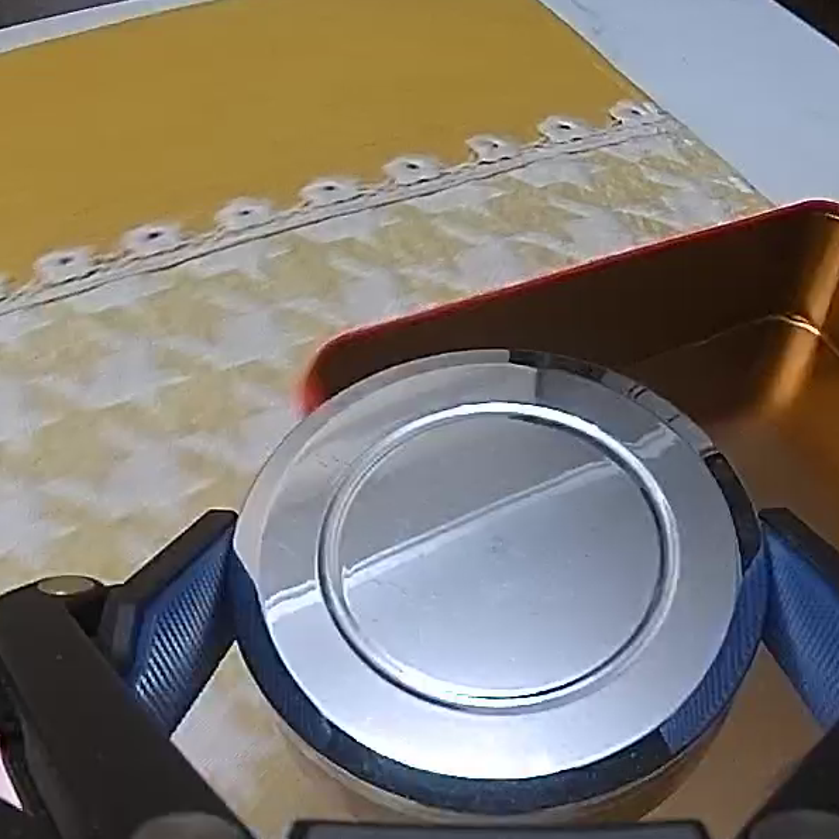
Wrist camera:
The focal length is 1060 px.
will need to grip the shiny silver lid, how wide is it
approximately 6.4cm
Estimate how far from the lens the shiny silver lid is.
approximately 13.2cm
